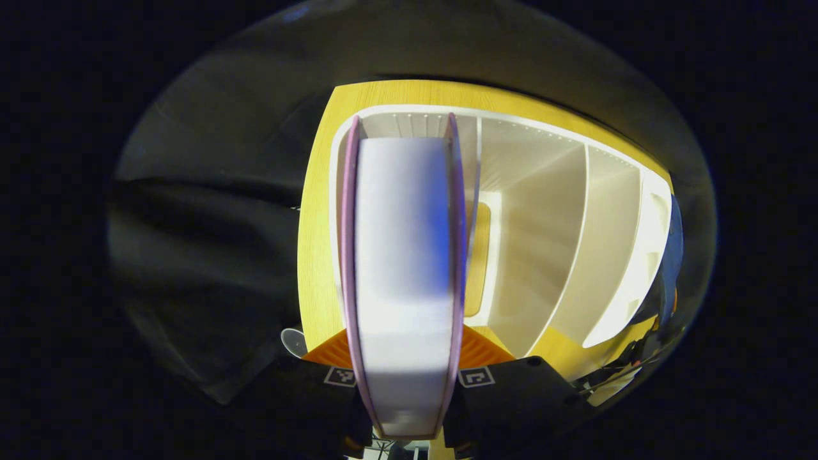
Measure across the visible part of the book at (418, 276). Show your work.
Physical span ≈ 4.2 cm
Opposite edges: (341, 273), (465, 279)
Span in the image = √((465 − 341)² + (279 − 273)²) = 124 px
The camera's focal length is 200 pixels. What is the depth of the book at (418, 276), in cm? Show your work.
Depth = focal length × physical span ÷ span in the image = 200 × 4.2 ÷ 124 = 6.8 cm
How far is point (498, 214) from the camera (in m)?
0.264
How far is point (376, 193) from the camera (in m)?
0.068
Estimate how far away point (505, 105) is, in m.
0.235
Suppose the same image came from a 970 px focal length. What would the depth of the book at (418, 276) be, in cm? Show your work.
Depth = focal length × physical span ÷ span in the image = 970 × 4.2 ÷ 124 = 32.9 cm
